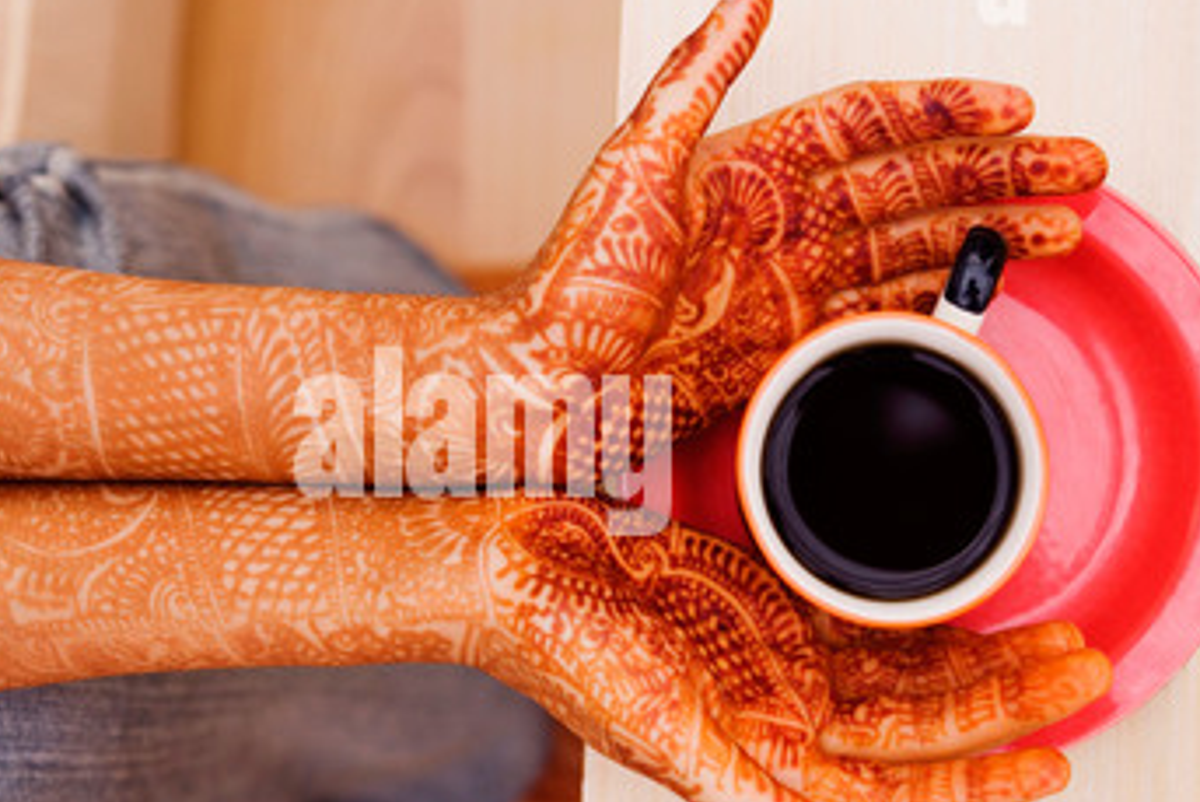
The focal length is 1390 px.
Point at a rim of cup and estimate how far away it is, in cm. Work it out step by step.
Pixel: (967, 362)
Edges: (830, 323), (967, 611)
Span in the image = sqrt((967 - 830)**2 + (611 - 323)**2) = 319 px
True span ~ 8.4 cm
Depth = focal length * true span / span in the image = 1390 * 8.4 / 319 = 36.6 cm
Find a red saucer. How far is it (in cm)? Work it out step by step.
Pixel: (1107, 457)
Edges: (1037, 737), (1156, 225)
Span in the image = sqrt((1156 - 1037)**2 + (737 - 225)**2) = 526 px
True span ~ 15.1 cm
Depth = focal length * true span / span in the image = 1390 * 15.1 / 526 = 39.9 cm
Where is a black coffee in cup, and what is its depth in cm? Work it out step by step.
Pixel: (890, 471)
Edges: (788, 393), (988, 551)
Span in the image = sqrt((988 - 788)**2 + (551 - 393)**2) = 255 px
True span ~ 7.0 cm
Depth = focal length * true span / span in the image = 1390 * 7.0 / 255 = 38.2 cm
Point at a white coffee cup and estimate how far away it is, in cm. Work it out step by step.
Pixel: (946, 362)
Edges: (841, 618), (981, 229)
Span in the image = sqrt((981 - 841)**2 + (618 - 229)**2) = 413 px
True span ~ 11.1 cm
Depth = focal length * true span / span in the image = 1390 * 11.1 / 413 = 37.4 cm
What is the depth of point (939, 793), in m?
0.387
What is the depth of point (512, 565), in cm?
39.2
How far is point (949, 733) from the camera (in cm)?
39.6
